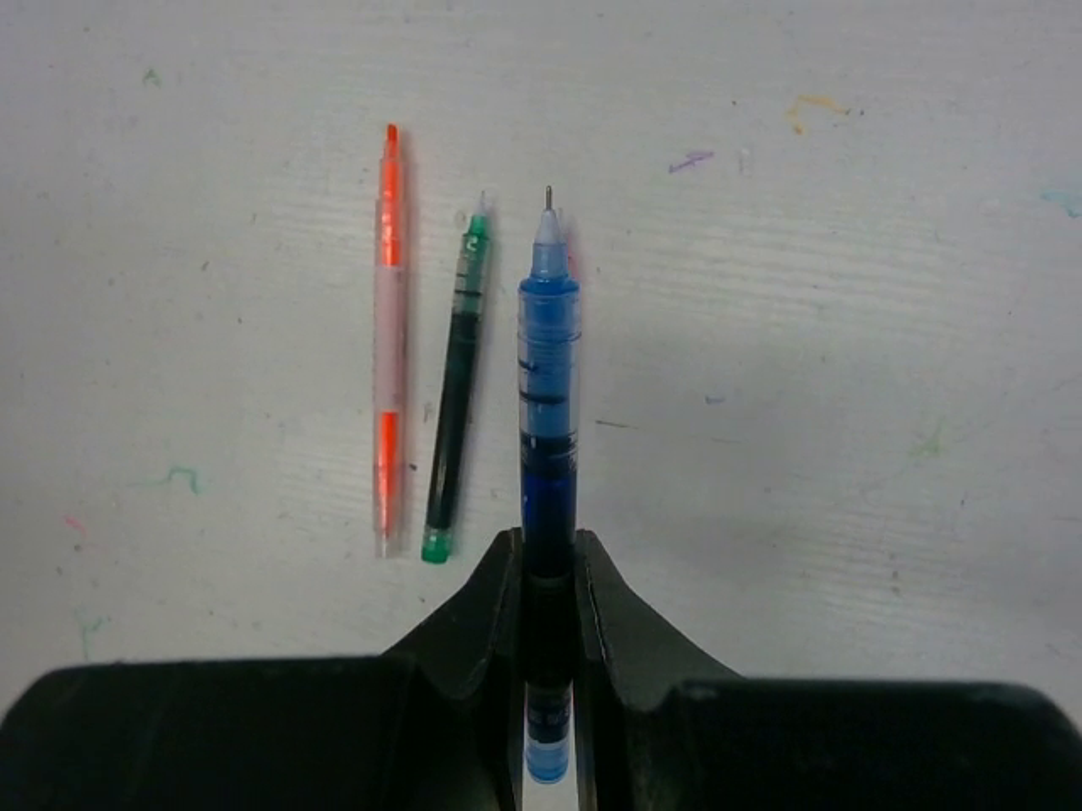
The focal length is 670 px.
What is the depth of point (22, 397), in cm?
26.9
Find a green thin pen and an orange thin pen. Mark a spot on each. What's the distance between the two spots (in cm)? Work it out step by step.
Green thin pen: pixel (453, 389), depth: about 21.6 cm
Orange thin pen: pixel (391, 338), depth: about 22.0 cm
Difference across the image: about 2.7 cm
Depth difference = 22.0 - 21.6 = 0.4 cm
Total distance = sqrt(difference across the image^2 + depth difference^2) = sqrt(2.7^2 + 0.4^2) = 2.7 cm
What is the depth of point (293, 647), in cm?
25.3
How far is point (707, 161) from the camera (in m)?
0.196
